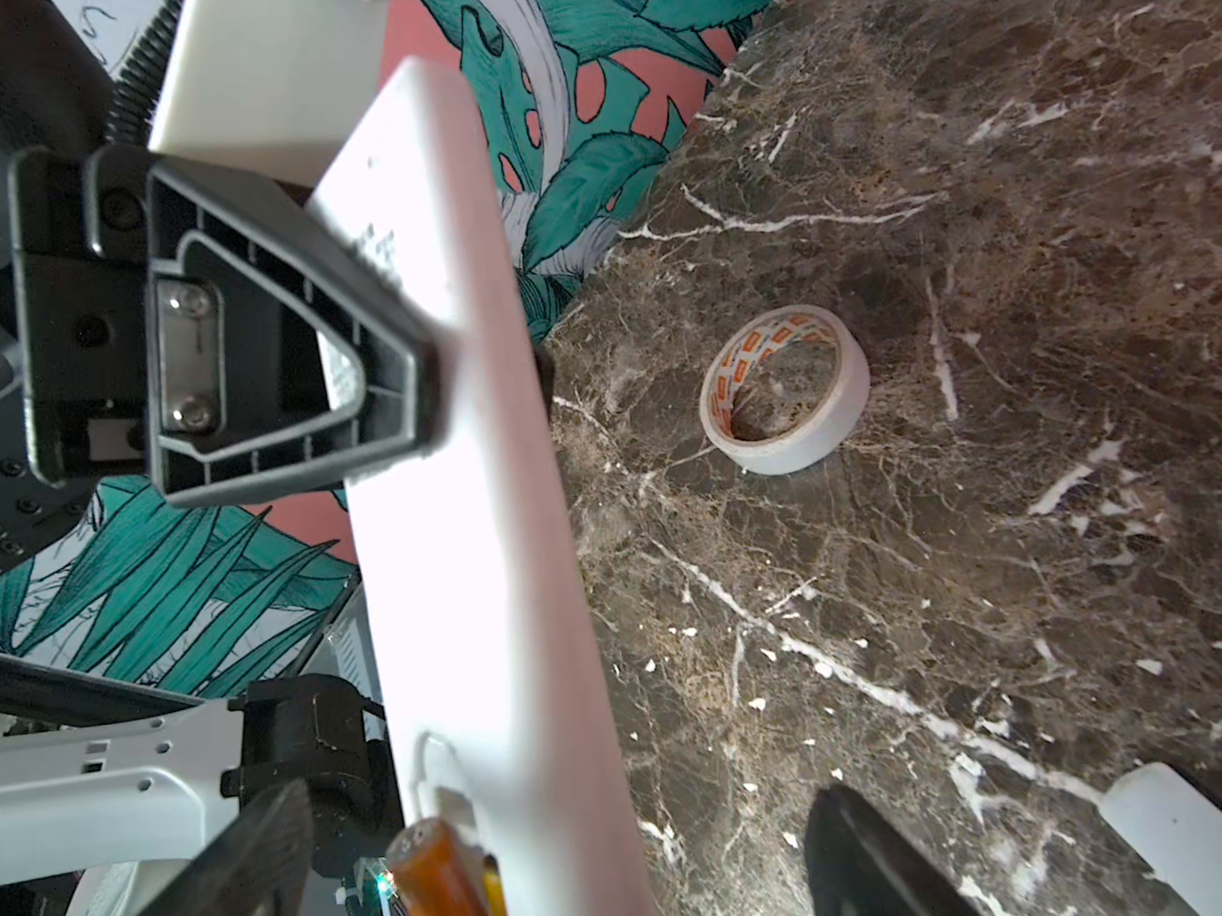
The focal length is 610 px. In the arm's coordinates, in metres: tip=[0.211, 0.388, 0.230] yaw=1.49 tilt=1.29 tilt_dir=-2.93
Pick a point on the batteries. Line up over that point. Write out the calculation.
Batteries: pixel (447, 903)
Where the gripper would land: (545, 818)
Offset right in the image: about -0.017 m
Offset up in the image: about -0.009 m
Image right, in the arm's axes = (cos(yaw), sin(yaw)) = (cos(1.49), sin(1.49)) = (0.081, 0.997)
Image up, in the arm's axes = (-sin(yaw), cos(yaw)) = (-0.997, 0.081)
Move = offset right * image right + offset up * image up = -0.017 * (0.081, 0.997) + (-0.009) * (-0.997, 0.081) = (0.008, -0.018) m
Goal = tip + move = (0.211, 0.388) + (0.008, -0.018) = (0.219, 0.370) m
Length of the move = sqrt(0.008^2 + (-0.018)^2) = 0.01970 m
Lined up to begin with (within 0.02 m)? 0.01970 < 0.02, so yes
